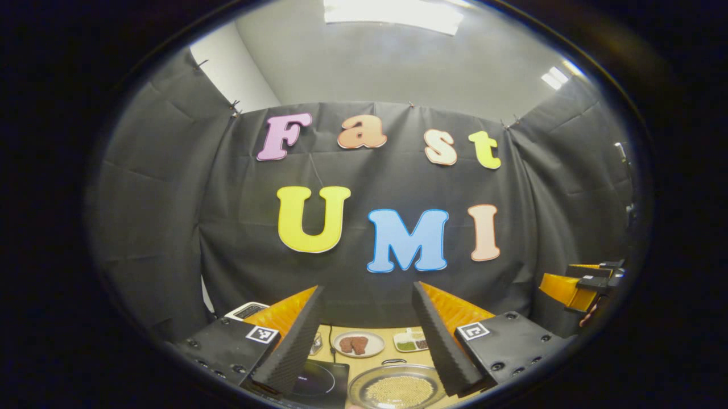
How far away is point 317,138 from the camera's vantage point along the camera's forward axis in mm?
920

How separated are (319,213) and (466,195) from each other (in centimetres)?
75.9

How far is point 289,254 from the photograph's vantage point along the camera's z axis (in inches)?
30.72

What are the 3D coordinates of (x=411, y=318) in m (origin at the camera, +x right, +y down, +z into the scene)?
(0.235, 0.630, 0.718)

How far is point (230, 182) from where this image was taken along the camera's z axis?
82.6 centimetres

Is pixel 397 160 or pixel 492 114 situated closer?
pixel 397 160

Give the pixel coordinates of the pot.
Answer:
(397, 387)

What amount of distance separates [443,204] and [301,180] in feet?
2.374

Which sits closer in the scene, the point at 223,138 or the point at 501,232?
the point at 501,232

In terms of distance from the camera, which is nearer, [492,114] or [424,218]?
[424,218]

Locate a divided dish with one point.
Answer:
(410,342)

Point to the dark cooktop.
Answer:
(318, 382)

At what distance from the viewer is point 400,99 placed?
217.1 cm

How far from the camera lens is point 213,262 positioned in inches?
28.32

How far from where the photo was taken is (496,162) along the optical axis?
35.73 inches

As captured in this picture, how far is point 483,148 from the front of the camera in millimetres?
932

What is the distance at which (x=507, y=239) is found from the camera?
2.548ft

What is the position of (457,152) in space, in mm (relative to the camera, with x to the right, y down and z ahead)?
(547, -362, 919)

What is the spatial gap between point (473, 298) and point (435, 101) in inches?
106.98

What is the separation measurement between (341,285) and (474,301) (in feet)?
2.354

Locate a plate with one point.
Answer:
(359, 344)
